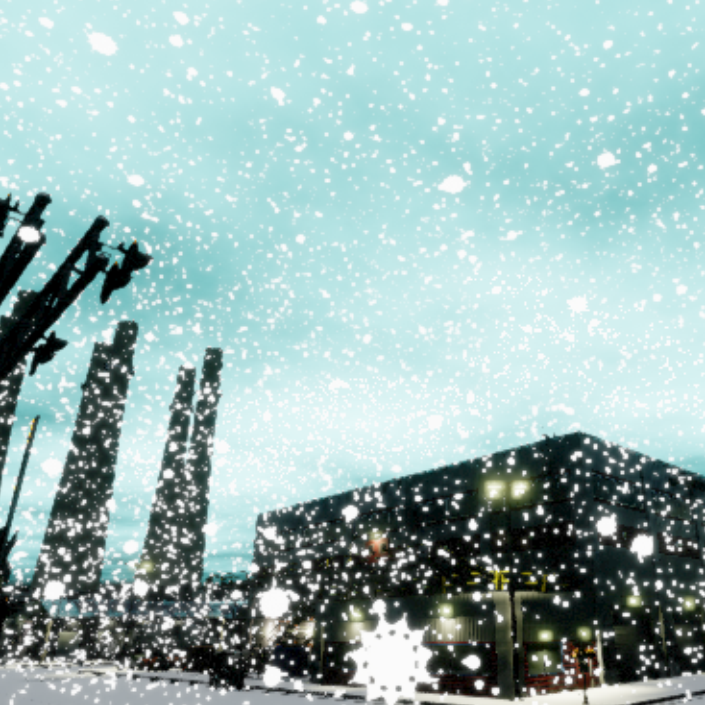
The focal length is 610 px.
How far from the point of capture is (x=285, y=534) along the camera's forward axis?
63117mm

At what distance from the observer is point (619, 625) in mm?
35061

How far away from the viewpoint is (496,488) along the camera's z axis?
102 ft

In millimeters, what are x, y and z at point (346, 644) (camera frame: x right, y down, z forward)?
(-23, 18674, 38641)

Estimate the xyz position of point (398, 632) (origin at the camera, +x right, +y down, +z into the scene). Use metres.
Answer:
(0.10, 0.58, 1.24)

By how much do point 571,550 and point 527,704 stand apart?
12.5 metres

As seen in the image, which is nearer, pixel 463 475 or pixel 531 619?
pixel 531 619

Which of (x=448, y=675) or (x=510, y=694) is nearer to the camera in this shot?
(x=510, y=694)

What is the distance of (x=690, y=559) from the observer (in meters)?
42.5

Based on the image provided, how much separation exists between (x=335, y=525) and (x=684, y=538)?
30133 millimetres

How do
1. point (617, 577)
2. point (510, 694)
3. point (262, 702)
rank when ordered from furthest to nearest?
point (617, 577) → point (262, 702) → point (510, 694)

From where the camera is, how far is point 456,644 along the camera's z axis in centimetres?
3143

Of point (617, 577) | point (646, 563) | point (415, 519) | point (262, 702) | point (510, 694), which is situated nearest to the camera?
point (510, 694)

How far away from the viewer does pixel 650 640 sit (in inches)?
1438

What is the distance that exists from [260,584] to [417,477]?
24044mm

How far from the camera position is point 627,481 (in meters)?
40.1

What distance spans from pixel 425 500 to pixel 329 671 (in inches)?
565

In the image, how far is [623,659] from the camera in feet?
112

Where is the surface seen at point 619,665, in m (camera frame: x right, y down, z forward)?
(16.17, 18.93, 33.84)

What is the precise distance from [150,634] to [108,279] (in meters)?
84.4

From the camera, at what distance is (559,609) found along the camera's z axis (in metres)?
31.6

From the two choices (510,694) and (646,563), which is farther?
(646,563)

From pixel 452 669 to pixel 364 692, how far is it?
517 cm
